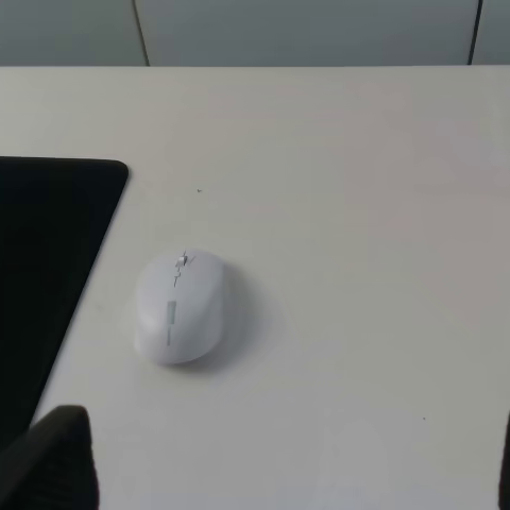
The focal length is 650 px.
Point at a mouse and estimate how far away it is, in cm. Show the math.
Pixel: (181, 287)
Edge pixels: (179, 252), (179, 362)
Size in pixels = 362 − 252 = 110 px
Physical size ≈ 7.4 cm
Distance = focal length × physical size / size in pixels = 650 × 7.4 / 110 = 43.7 cm
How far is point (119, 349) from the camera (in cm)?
42.6
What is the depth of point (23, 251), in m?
0.481
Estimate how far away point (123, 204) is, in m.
0.511
